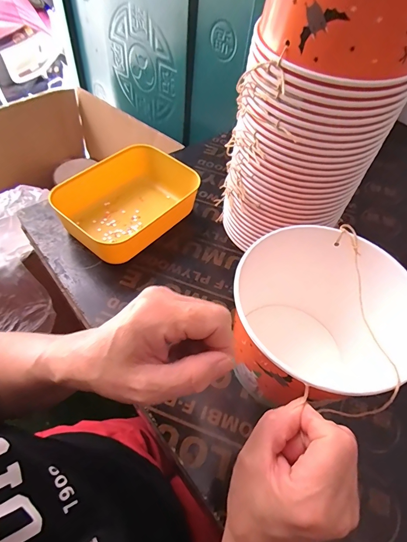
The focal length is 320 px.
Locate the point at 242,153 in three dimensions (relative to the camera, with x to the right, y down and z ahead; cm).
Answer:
(4.6, -13.9, 39.2)

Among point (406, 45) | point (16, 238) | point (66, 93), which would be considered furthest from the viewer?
point (66, 93)

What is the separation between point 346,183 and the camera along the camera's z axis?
41.2cm

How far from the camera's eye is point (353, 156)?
381 mm

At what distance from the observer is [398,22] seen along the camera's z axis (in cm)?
25.3

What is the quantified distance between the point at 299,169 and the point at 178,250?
0.192 metres

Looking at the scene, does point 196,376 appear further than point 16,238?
No

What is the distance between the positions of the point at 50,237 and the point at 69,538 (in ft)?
1.180

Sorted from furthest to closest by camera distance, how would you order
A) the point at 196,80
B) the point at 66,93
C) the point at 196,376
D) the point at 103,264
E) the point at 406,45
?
1. the point at 66,93
2. the point at 196,80
3. the point at 103,264
4. the point at 406,45
5. the point at 196,376

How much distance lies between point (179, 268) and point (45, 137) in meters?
0.865

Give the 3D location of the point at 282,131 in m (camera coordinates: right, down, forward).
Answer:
(0.077, -0.138, 0.329)

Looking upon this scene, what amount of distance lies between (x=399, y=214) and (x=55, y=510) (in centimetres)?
61.7

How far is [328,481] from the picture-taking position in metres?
0.187

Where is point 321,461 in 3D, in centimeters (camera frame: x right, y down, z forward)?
(7.0, 11.5, 19.1)

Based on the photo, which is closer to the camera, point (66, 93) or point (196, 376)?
point (196, 376)

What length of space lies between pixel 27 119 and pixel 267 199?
2.929 feet

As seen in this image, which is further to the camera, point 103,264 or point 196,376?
point 103,264

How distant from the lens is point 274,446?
217mm

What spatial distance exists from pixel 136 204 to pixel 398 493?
0.483 meters

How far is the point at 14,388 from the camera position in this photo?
0.904 feet

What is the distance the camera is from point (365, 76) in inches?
11.00

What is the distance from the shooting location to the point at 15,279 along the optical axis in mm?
556

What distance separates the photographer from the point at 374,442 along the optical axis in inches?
13.18
